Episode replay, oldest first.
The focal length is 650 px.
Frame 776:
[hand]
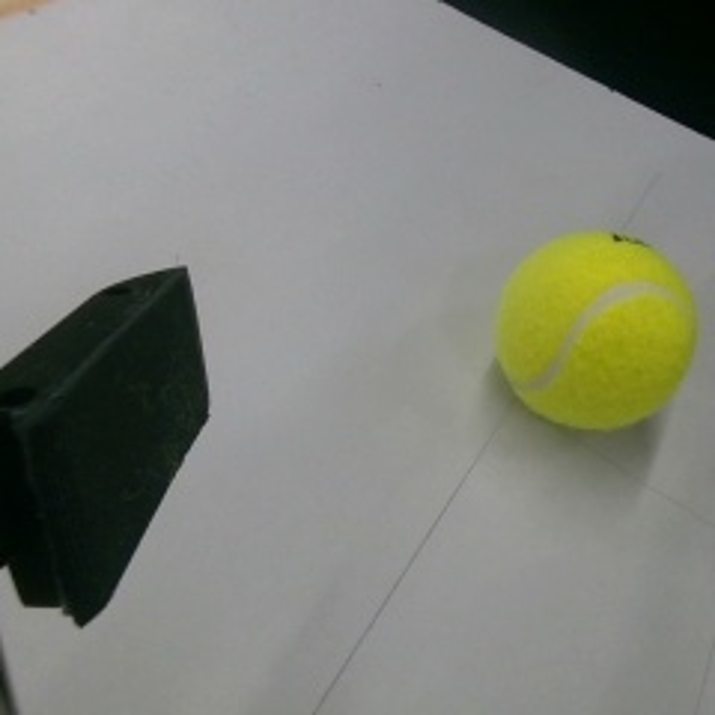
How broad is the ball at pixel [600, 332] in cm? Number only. 6.2
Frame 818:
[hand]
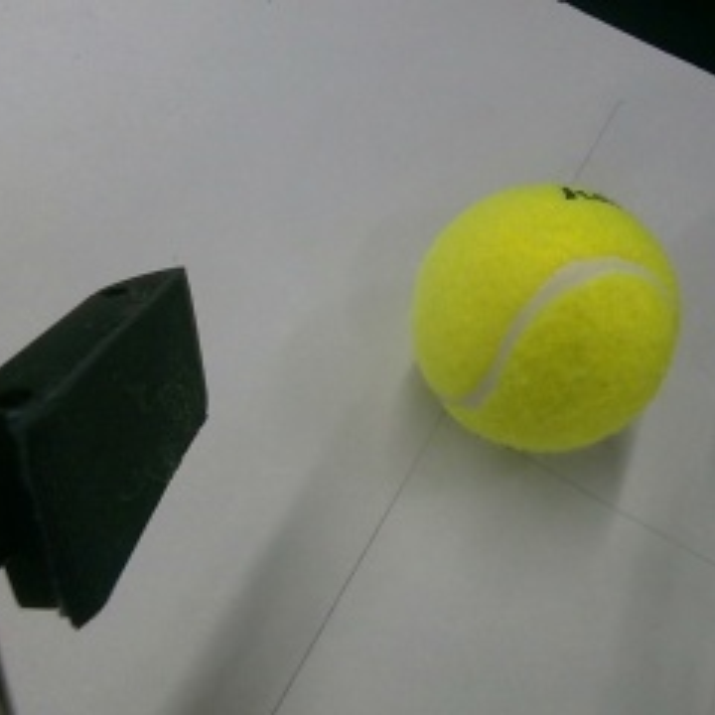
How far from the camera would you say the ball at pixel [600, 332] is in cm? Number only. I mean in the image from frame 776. 19.0
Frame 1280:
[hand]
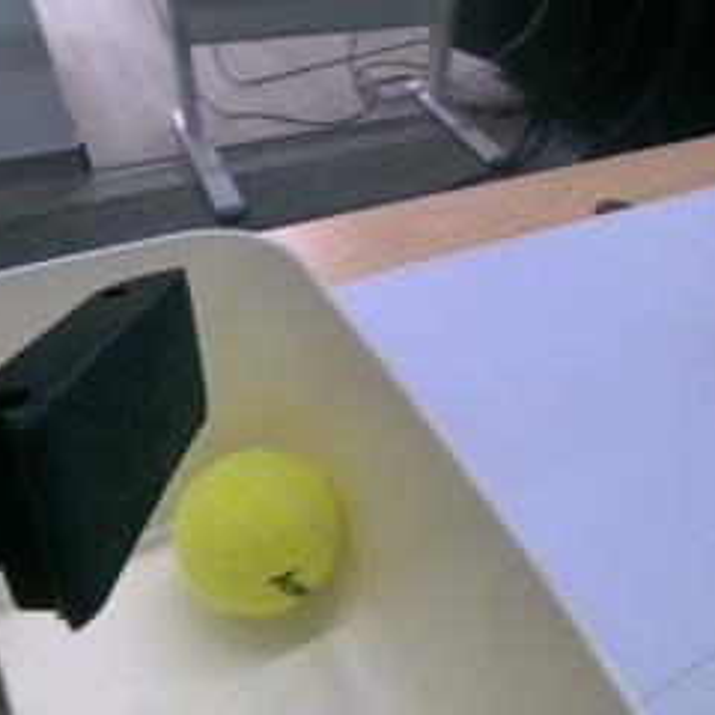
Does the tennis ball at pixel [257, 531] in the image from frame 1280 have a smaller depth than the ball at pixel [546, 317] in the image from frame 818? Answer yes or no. no
